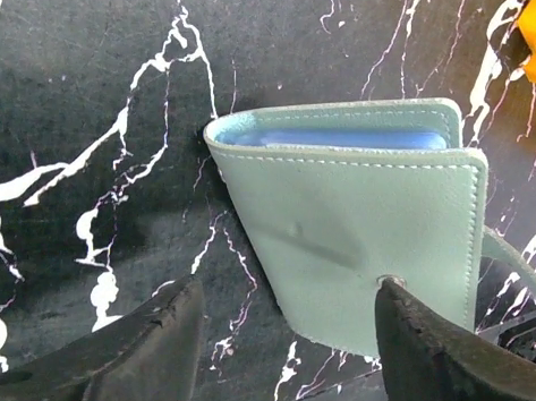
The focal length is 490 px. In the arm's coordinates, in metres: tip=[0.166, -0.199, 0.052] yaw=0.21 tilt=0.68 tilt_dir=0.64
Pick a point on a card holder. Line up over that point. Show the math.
Card holder: pixel (351, 176)
Where the gripper would land: (225, 224)
Offset right in the picture: about 0.014 m
Offset up in the picture: about 0.036 m
Picture right, in the arm's axes = (cos(yaw), sin(yaw)) = (cos(0.21), sin(0.21)) = (0.978, 0.208)
Picture up, in the arm's axes = (-sin(yaw), cos(yaw)) = (-0.208, 0.978)
Move = offset right * picture right + offset up * picture up = 0.014 * (0.978, 0.208) + 0.036 * (-0.208, 0.978) = (0.006, 0.038) m
New position = tip + move = (0.166, -0.199) + (0.006, 0.038) = (0.172, -0.161) m
Distance to move = sqrt(0.006^2 + 0.038^2) = 0.038 m
Lined up before the move (within 0.02 m)? 0.038 >= 0.02, so no
